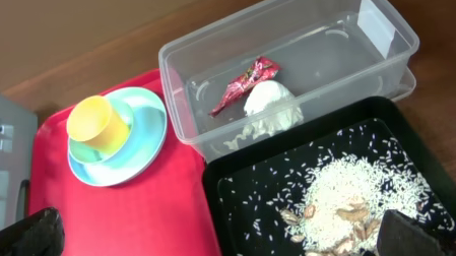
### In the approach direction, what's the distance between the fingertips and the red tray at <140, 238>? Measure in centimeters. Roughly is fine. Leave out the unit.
27

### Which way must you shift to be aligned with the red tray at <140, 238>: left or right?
left

